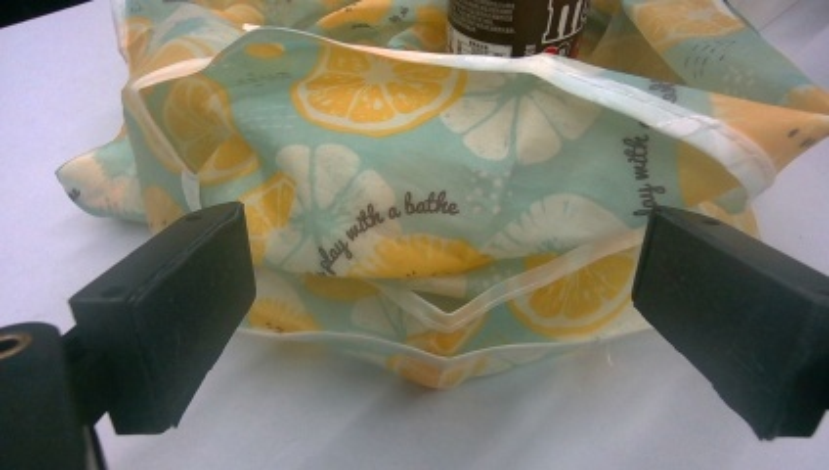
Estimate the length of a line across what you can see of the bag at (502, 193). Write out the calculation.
Real span ~ 21.6 cm
Opposite edges: (69, 193), (759, 193)
Span in pixels = 759 - 69 = 690 px
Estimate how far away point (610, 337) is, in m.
0.127
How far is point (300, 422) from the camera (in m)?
0.122
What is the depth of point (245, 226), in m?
0.091
